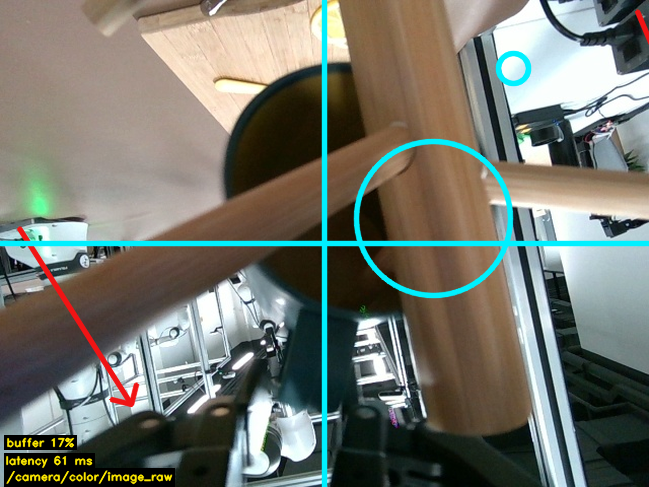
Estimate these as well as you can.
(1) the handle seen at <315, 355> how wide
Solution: 0.7 inches
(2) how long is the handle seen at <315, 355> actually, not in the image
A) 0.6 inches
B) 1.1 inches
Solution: B
